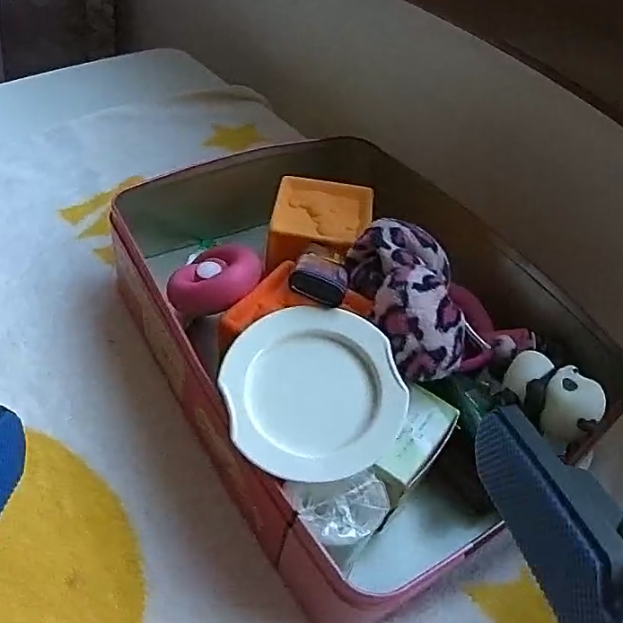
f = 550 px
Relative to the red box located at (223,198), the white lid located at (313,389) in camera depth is closer.
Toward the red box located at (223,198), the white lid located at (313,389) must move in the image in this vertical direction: up.
